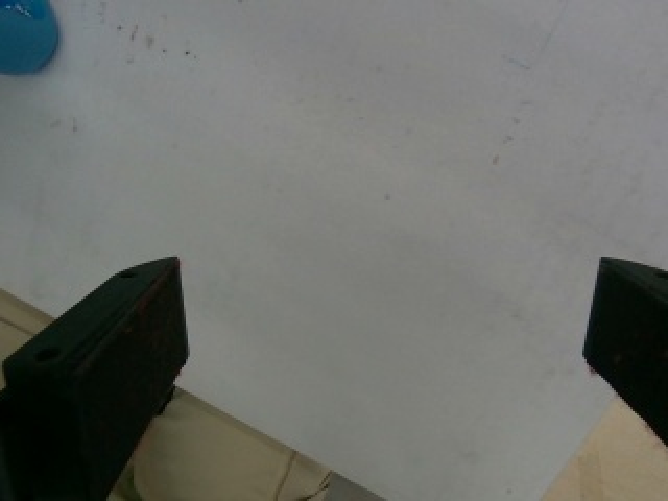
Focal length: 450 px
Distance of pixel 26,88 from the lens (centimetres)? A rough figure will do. Estimated at 29 centimetres.
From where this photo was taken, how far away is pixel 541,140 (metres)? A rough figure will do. Close to 0.24 metres.
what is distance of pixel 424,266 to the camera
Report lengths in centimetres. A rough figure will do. Its depth is about 27 centimetres.
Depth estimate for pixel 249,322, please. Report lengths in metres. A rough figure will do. About 0.30 metres.
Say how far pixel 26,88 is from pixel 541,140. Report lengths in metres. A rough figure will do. Close to 0.31 metres.
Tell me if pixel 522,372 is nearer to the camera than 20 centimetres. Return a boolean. false
